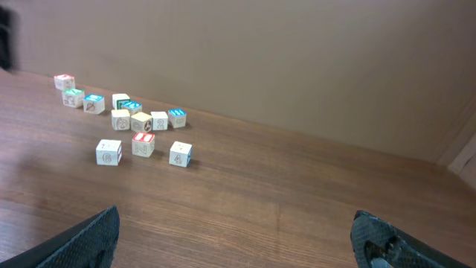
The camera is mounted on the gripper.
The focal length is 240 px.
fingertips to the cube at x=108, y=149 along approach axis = 0.25 metres
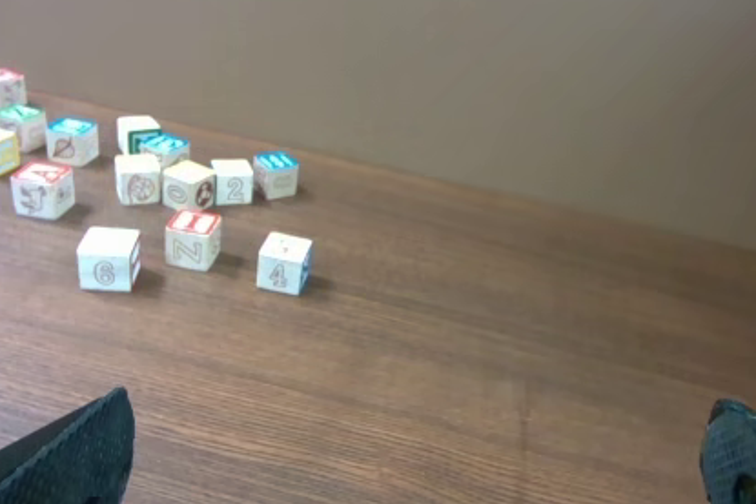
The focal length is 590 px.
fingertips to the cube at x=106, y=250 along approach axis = 0.25 metres
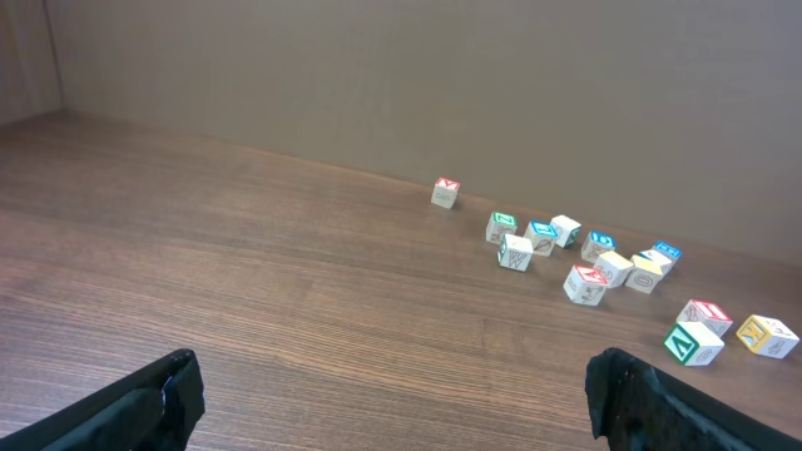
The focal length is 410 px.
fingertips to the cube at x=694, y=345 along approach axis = 0.22 metres
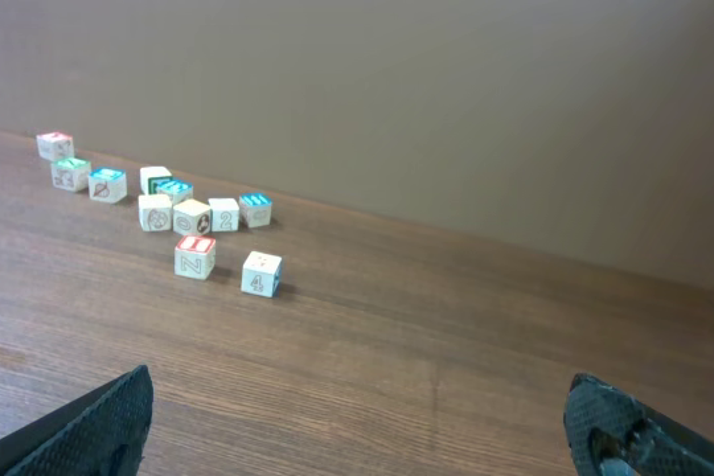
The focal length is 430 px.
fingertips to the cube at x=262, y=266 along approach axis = 0.28 metres
